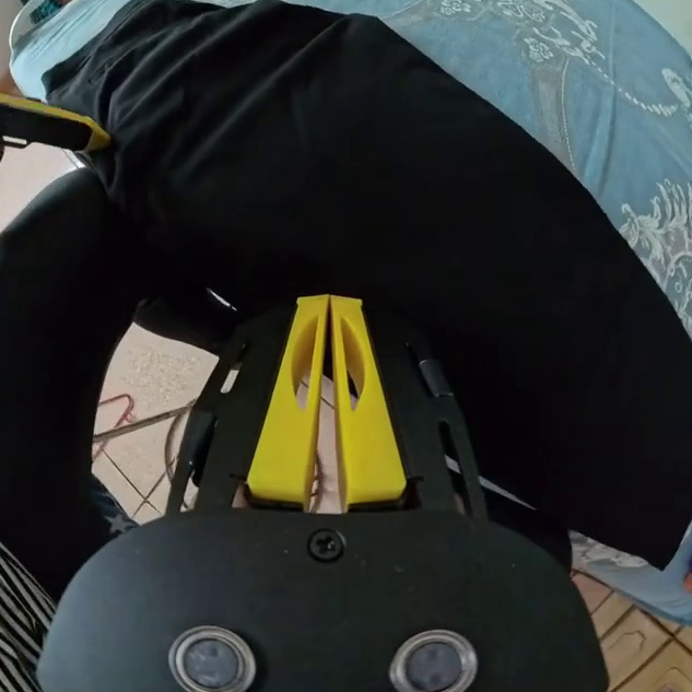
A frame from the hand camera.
Seen from the camera, point column 174, row 108 lies at a depth of 21.1 centimeters.
The range from the camera to point column 362, row 192 is 22.0 centimeters.
Point column 445, row 177 sits 21.8 centimeters from the camera.
The range from the camera to point column 559, row 522 is 23.5 centimeters.
The camera sees point column 546, row 302 at a depth of 21.5 centimeters.
Point column 164, row 165 is at a depth of 22.1 centimeters.
